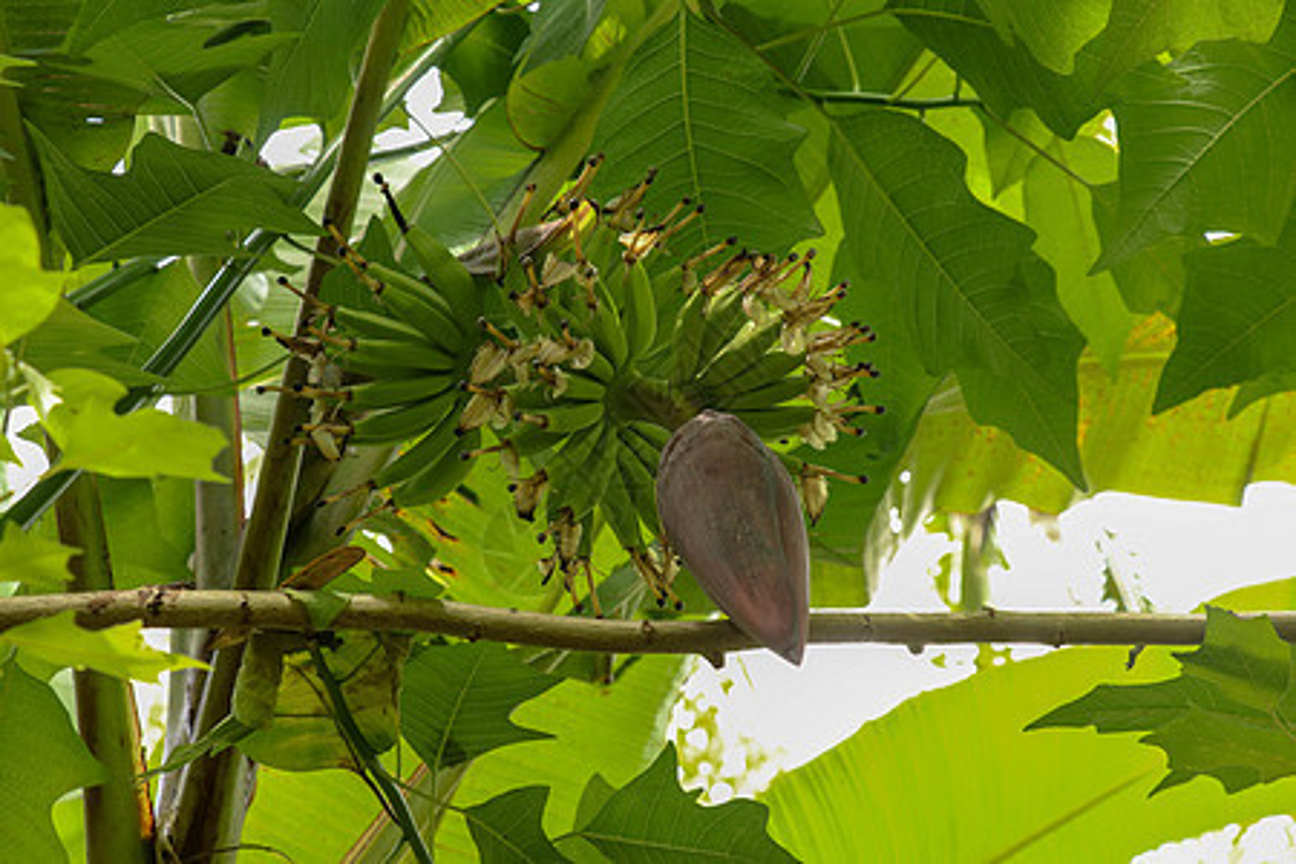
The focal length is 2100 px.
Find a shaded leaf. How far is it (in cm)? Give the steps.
Pixel: (165, 203)
Edge pixels: (50, 203), (318, 228)
Size in pixels = sqrt((318 - 50)**2 + (228 - 203)**2) = 269 px
Physical size ~ 20.8 cm
Depth = focal length * physical size / size in pixels = 2100 * 20.8 / 269 = 162.4 cm
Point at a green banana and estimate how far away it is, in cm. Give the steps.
Pixel: (407, 421)
Edge pixels: (352, 436), (456, 404)
Size in pixels = sqrt((456 - 352)**2 + (436 - 404)**2) = 109 px
Physical size ~ 8.7 cm
Depth = focal length * physical size / size in pixels = 2100 * 8.7 / 109 = 167.6 cm
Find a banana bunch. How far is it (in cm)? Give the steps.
Pixel: (583, 367)
Edge pixels: (312, 349), (871, 367)
Size in pixels = sqrt((871 - 312)**2 + (367 - 349)**2) = 559 px
Physical size ~ 43.5 cm
Depth = focal length * physical size / size in pixels = 2100 * 43.5 / 559 = 163.4 cm
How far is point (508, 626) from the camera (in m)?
1.372
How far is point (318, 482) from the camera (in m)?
1.789
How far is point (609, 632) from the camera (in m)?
1.366
